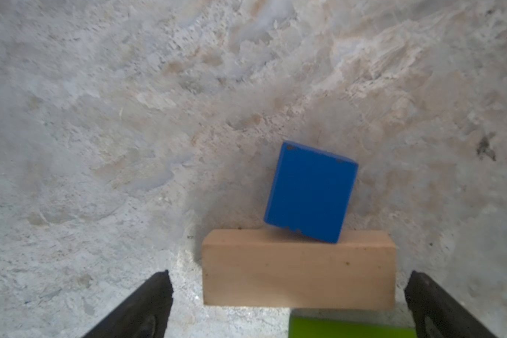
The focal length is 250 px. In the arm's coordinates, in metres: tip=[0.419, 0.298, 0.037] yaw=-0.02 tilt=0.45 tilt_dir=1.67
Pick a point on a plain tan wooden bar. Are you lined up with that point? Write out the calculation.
Plain tan wooden bar: pixel (267, 267)
Spot straight below the gripper: (286, 279)
Gap right in the picture ≈ -0.007 m
Gap up in the picture ≈ 0.005 m
Picture right, in the arm's axes = (cos(yaw), sin(yaw)) = (cos(-0.02), sin(-0.02)) = (1.000, -0.020)
Picture up, in the arm's axes = (-sin(yaw), cos(yaw)) = (0.020, 1.000)
Move = gap right × picture right + gap up × picture up = -0.007 × (1.000, -0.020) + 0.005 × (0.020, 1.000) = (-0.007, 0.005) m
New position = tip + move = (0.419, 0.298) + (-0.007, 0.005) = (0.412, 0.303) m
Distance to move = √((-0.007)² + 0.005²) = 0.009 m
Lined up (within 0.02 m)? 0.009 < 0.02, so yes
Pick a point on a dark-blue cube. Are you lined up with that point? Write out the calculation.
Dark-blue cube: pixel (313, 182)
Spot straight below the gripper: (286, 279)
Gap right in the picture ≈ 0.011 m
Gap up in the picture ≈ 0.036 m
Picture right, in the arm's axes = (cos(yaw), sin(yaw)) = (cos(-0.02), sin(-0.02)) = (1.000, -0.020)
Picture up, in the arm's axes = (-sin(yaw), cos(yaw)) = (0.020, 1.000)
Move = gap right × picture right + gap up × picture up = 0.011 × (1.000, -0.020) + 0.036 × (0.020, 1.000) = (0.012, 0.036) m
New position = tip + move = (0.419, 0.298) + (0.012, 0.036) = (0.431, 0.334) m
Distance to move = √(0.012² + 0.036²) = 0.038 m
Lined up (within 0.02 m)? 0.038 ≥ 0.02, so no
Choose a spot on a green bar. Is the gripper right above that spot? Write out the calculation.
Green bar: pixel (311, 334)
Spot straight below the gripper: (286, 279)
Gap right in the picture ≈ 0.011 m
Gap up in the picture ≈ -0.027 m
Picture right, in the arm's axes = (cos(yaw), sin(yaw)) = (cos(-0.02), sin(-0.02)) = (1.000, -0.020)
Picture up, in the arm's axes = (-sin(yaw), cos(yaw)) = (0.020, 1.000)
Move = gap right × picture right + gap up × picture up = 0.011 × (1.000, -0.020) + (-0.027) × (0.020, 1.000) = (0.010, -0.027) m
New position = tip + move = (0.419, 0.298) + (0.010, -0.027) = (0.429, 0.271) m
Distance to move = √(0.010² + (-0.027)²) = 0.029 m
Lined up (within 0.02 m)? 0.029 ≥ 0.02, so no
